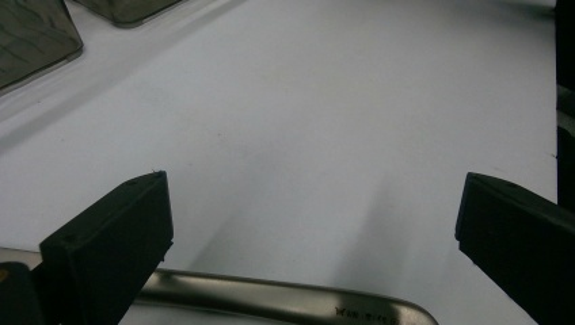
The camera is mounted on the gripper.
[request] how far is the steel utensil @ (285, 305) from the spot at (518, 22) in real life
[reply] ~33.5 centimetres
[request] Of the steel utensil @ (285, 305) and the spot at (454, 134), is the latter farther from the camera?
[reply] yes
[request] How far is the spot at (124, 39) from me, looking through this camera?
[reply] Looks like 17.9 centimetres.
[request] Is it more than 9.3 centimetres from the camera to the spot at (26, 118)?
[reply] yes
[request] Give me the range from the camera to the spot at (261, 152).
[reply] I'd estimate 14.5 centimetres.
